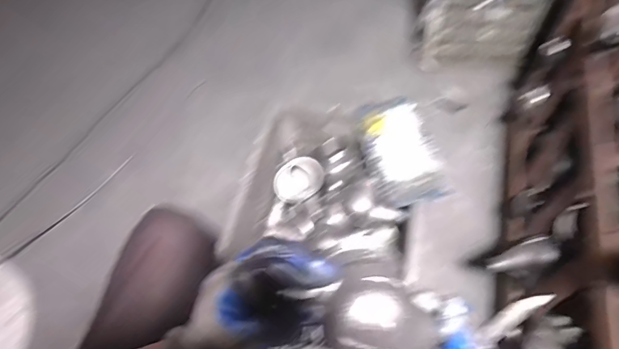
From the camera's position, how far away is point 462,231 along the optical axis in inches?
39.28

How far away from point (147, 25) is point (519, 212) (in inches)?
65.34

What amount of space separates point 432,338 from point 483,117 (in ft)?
2.944

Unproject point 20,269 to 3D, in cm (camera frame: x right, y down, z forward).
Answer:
(-65.6, 21.5, 94.3)

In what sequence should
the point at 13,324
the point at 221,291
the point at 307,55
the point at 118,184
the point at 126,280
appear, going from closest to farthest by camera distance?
the point at 221,291 → the point at 126,280 → the point at 13,324 → the point at 118,184 → the point at 307,55

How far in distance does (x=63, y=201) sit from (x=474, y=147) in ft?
3.443

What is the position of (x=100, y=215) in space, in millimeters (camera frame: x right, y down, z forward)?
(-522, 102, 1035)

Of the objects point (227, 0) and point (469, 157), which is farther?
point (227, 0)

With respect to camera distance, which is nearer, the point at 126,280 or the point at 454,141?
the point at 126,280

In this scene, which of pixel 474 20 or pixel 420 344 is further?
pixel 474 20

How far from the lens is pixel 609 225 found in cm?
47.6

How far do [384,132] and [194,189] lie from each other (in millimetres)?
528

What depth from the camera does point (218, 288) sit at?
30.6cm

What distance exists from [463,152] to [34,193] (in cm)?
107.2

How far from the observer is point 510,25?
1138 mm

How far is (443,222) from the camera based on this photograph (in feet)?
3.294

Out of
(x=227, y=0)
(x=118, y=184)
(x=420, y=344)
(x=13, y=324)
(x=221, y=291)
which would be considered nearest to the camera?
(x=221, y=291)

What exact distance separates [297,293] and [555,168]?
0.648 m

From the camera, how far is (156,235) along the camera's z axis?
48.6 cm

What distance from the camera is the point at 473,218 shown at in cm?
101.8

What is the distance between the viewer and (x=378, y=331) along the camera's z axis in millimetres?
307

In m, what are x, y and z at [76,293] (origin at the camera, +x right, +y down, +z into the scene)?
(-0.548, 0.280, 0.976)

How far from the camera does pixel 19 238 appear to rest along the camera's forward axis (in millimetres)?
950
